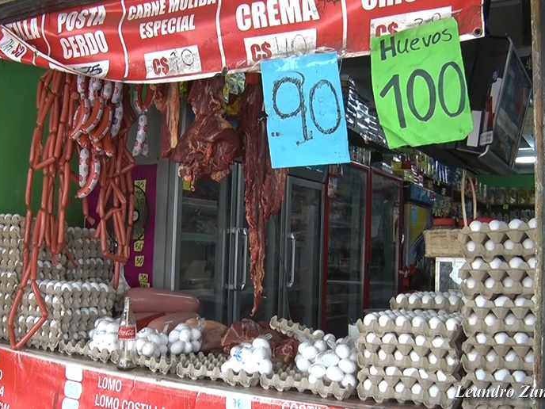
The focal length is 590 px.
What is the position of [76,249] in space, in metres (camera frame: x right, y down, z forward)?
(-1.30, 0.30, 3.85)

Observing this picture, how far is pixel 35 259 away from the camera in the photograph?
11.0ft

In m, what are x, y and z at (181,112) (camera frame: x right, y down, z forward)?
(-0.69, -0.69, 4.38)

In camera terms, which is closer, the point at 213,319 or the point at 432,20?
the point at 432,20

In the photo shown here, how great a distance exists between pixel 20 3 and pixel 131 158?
113 cm

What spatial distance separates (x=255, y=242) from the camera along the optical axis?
3.33 metres

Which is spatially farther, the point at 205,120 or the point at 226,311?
the point at 226,311

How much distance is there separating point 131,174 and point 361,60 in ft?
7.85

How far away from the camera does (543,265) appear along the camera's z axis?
1.71 metres

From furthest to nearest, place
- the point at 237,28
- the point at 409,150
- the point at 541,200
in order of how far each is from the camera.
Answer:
the point at 409,150 > the point at 237,28 > the point at 541,200

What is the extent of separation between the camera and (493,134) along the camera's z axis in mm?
3969

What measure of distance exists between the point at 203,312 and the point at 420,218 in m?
5.23

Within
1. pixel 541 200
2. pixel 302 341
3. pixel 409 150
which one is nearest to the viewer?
pixel 541 200

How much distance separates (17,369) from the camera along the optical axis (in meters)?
3.29

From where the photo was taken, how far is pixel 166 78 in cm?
276

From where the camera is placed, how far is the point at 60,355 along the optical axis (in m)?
3.20

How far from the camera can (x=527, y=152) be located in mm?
10875

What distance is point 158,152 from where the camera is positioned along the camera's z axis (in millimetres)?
4375

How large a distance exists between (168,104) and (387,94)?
64.1 inches

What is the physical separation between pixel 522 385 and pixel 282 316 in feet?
11.9

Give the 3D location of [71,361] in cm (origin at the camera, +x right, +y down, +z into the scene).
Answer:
(-106, 83, 307)

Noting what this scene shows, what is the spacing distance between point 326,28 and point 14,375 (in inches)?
101

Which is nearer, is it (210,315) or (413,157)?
(210,315)
